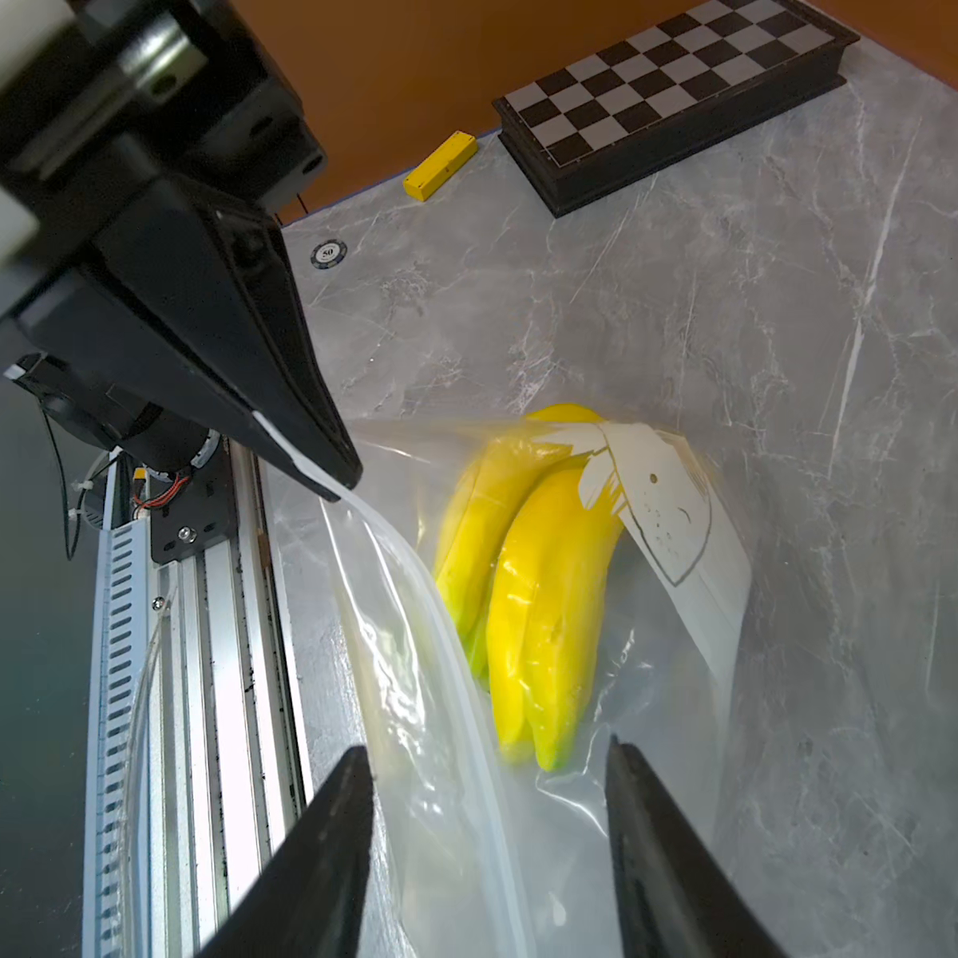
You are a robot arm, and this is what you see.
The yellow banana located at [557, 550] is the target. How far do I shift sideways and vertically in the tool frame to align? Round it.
The gripper should go 3 cm to the right and 5 cm down.

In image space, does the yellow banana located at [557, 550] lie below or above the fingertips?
In the image, the yellow banana located at [557, 550] is above the fingertips.

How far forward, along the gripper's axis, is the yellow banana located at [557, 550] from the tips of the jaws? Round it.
About 14 cm along the axis.

